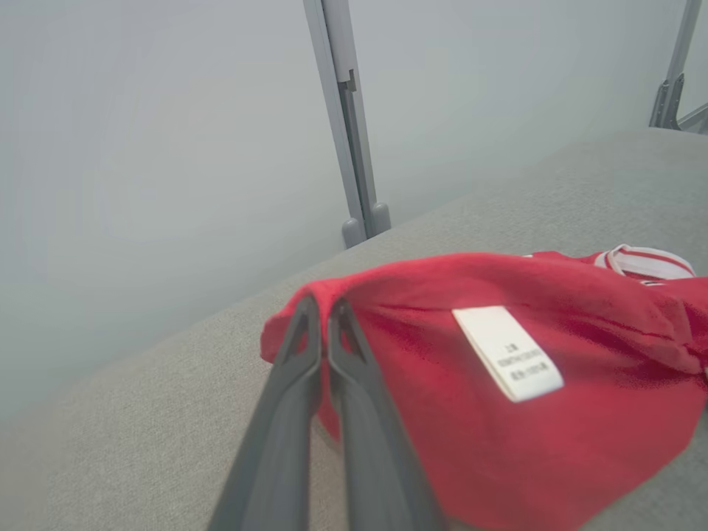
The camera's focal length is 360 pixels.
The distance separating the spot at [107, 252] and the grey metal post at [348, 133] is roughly 0.459 m.
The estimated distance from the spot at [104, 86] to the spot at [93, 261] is 0.256 m.
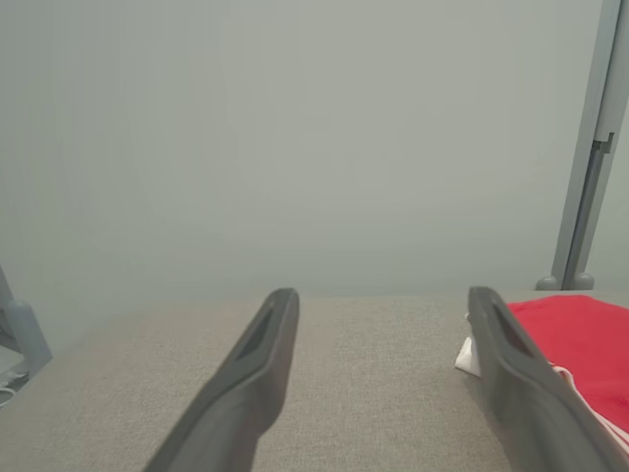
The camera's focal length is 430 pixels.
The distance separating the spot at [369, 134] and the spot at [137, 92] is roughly 0.340 m.
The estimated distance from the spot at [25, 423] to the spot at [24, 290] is 0.540 m.
